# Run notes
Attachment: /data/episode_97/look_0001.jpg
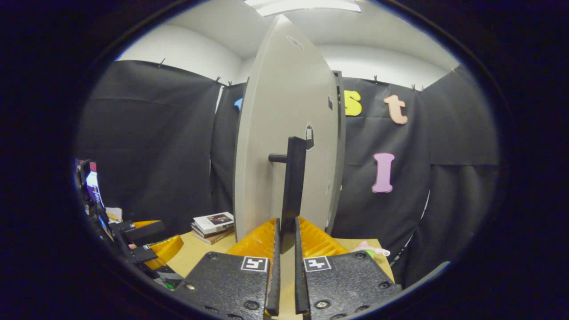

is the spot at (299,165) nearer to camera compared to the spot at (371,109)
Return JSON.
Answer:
{"estimate": true}
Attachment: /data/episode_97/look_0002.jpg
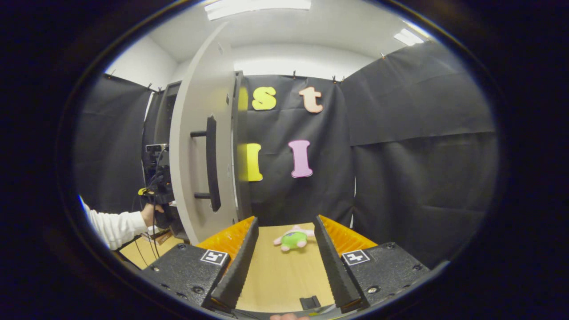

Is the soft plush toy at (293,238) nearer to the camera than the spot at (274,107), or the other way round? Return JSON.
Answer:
{"estimate": "soft plush toy at (293,238)"}
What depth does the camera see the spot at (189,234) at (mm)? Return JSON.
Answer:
{"estimate_mm": 132}
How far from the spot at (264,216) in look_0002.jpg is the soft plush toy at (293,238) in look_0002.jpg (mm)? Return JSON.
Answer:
{"estimate_mm": 453}
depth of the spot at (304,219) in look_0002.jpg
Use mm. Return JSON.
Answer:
{"estimate_mm": 1029}
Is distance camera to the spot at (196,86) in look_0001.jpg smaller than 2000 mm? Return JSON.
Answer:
{"estimate": true}
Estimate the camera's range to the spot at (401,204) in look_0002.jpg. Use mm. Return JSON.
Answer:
{"estimate_mm": 579}
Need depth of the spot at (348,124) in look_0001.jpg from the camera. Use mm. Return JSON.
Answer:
{"estimate_mm": 895}
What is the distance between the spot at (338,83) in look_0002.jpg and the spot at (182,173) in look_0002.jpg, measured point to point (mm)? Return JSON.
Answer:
{"estimate_mm": 1358}
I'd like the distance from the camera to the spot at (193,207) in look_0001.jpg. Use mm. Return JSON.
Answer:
{"estimate_mm": 842}
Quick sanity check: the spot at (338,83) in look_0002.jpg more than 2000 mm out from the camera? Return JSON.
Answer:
{"estimate": false}
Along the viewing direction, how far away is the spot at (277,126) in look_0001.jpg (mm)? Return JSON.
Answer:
{"estimate_mm": 147}
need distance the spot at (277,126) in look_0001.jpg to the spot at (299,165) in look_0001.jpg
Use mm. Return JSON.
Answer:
{"estimate_mm": 53}
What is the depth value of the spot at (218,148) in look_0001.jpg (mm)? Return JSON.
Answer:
{"estimate_mm": 1011}
